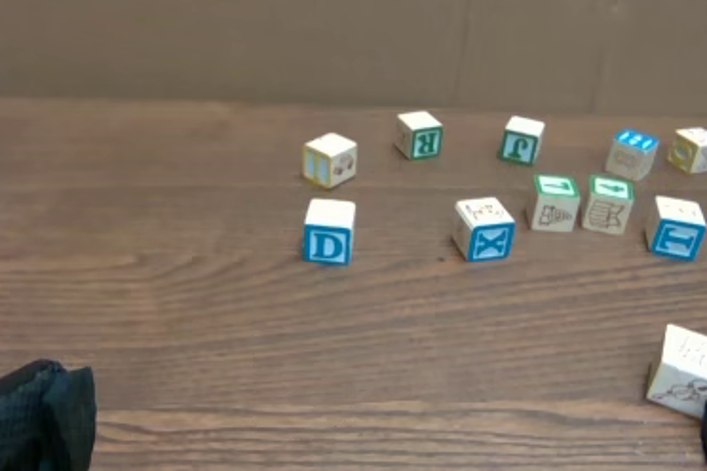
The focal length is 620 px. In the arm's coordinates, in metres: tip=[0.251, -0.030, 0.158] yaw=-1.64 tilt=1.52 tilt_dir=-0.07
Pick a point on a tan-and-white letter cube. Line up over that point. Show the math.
Tan-and-white letter cube: at (692, 359)
Spot straight below the gripper: below the picture
Error right in the picture ≈ 0.166 m
Error up in the picture ≈ 0.153 m
Picture right, in the arm's axes = (cos(yaw), sin(yaw)) = (cos(-1.64), sin(-1.64)) = (-0.069, -0.998)
Picture up, in the arm's axes = (-sin(yaw), cos(yaw)) = (0.998, -0.069)
Move = error right × picture right + error up × picture up = 0.166 × (-0.069, -0.998) + 0.153 × (0.998, -0.069) = (0.141, -0.176) m
Goal = tip + move = (0.251, -0.030) + (0.141, -0.176) = (0.392, -0.206) m
Length of the move = √(0.141² + (-0.176)²) = 0.226 m
Lined up before moving (within 0.02 m)? 0.226 ≥ 0.02, so no
